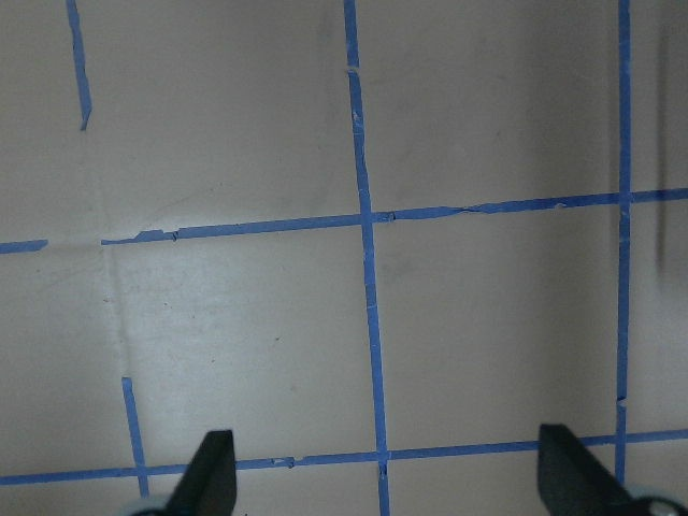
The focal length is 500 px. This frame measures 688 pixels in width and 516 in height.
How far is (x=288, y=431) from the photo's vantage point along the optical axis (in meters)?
0.50

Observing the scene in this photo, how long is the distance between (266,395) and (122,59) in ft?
1.11

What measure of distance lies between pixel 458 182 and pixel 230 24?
24.7 centimetres

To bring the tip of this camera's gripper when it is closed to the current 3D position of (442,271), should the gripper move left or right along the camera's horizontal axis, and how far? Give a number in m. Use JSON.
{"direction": "right", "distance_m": 0.079}

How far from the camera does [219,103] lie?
45.1 centimetres

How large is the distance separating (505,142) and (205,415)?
390mm

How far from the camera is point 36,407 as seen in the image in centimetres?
50.1

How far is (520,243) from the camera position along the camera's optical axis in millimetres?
469

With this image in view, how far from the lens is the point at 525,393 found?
494mm

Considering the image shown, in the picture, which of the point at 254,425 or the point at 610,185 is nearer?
the point at 610,185

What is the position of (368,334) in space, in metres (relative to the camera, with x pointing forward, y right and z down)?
(0.485, 0.021, 0.075)

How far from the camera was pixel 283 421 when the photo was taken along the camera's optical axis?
0.50m

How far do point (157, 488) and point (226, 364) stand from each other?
154 millimetres

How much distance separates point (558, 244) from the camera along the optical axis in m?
0.47

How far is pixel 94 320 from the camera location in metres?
0.48

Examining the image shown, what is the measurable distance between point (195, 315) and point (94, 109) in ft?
0.69

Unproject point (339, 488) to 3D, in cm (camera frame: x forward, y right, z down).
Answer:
(51.2, -0.7, 23.6)

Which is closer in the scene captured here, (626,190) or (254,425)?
(626,190)

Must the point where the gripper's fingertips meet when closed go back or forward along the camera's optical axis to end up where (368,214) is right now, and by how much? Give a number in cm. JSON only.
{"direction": "forward", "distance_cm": 30.6}

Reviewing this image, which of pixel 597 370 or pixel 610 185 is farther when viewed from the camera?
pixel 597 370

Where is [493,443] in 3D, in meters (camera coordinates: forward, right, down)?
(0.503, 0.148, 0.186)

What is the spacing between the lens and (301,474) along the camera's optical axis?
1.673 feet

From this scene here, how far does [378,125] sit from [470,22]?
0.388 ft

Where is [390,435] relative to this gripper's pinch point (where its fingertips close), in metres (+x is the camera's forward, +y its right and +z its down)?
(0.342, 0.033, 0.121)

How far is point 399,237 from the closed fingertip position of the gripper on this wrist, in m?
0.32
